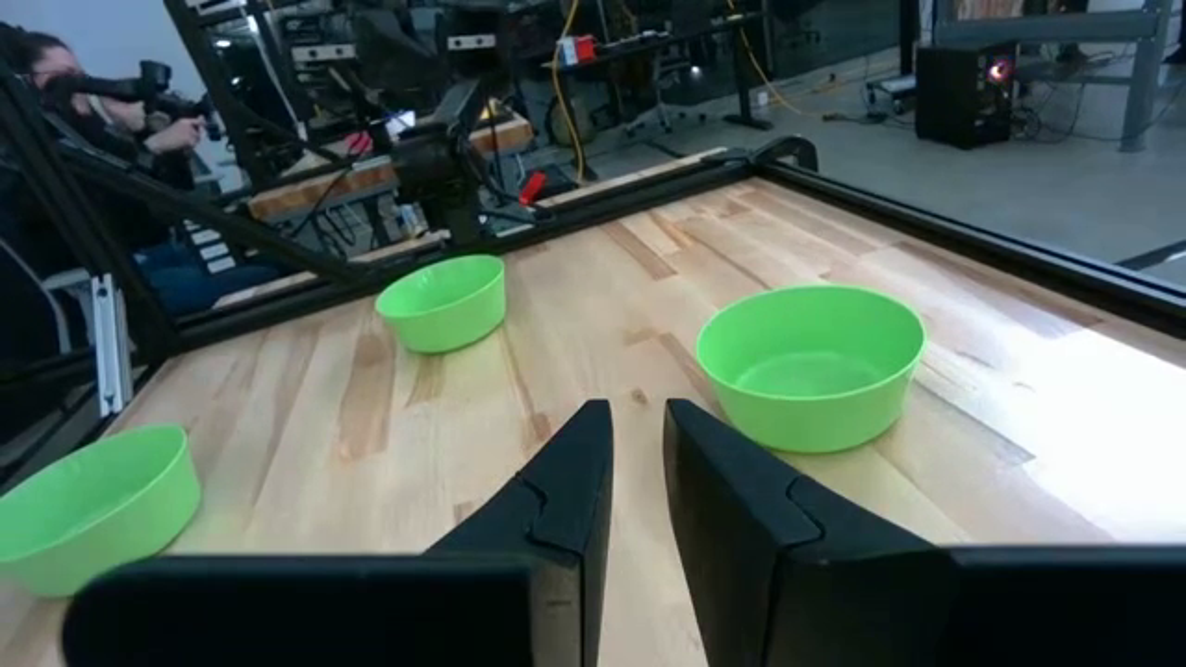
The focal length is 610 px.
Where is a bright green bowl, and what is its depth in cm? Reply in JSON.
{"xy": [447, 284], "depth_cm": 58.5}
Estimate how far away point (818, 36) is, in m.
4.525
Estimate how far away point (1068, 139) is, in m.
2.875
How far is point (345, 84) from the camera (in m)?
0.484
